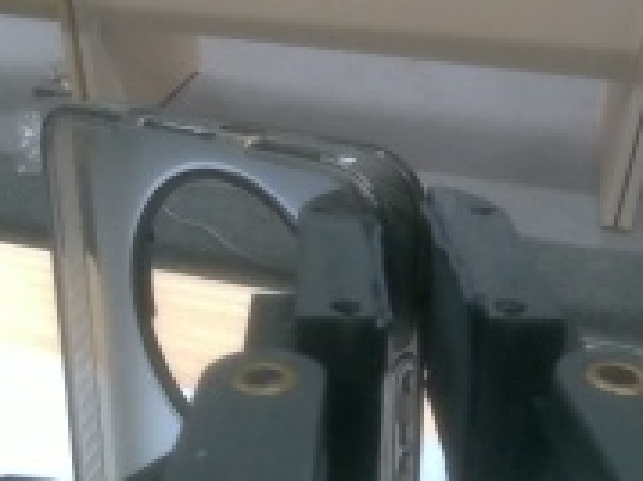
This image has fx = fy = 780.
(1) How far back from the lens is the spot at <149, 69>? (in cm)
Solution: 196.0 cm or so.
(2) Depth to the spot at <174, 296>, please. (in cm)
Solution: Approximately 42.4 cm.
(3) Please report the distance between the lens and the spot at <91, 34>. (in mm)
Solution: I'd say 1690 mm.
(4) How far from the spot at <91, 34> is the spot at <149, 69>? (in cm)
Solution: The distance is about 27.9 cm.
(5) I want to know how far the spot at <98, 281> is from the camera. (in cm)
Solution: It's about 16.9 cm away.
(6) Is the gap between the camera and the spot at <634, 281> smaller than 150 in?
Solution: Yep.
